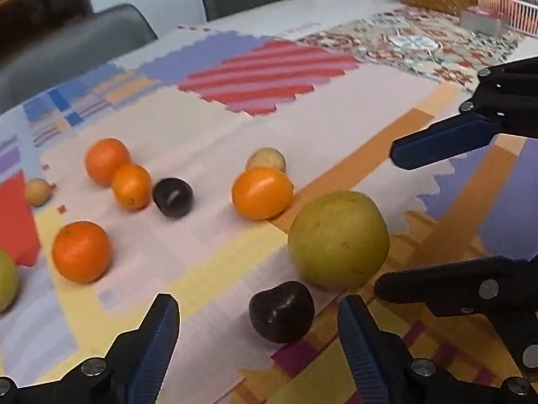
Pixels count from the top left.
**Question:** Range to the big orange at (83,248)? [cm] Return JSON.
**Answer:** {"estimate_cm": 18.4}

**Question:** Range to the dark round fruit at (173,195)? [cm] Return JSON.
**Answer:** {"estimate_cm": 21.6}

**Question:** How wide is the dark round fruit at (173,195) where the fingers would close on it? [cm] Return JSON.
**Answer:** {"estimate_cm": 2.5}

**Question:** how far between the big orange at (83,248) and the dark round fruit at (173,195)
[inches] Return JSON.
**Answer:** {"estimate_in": 2.6}

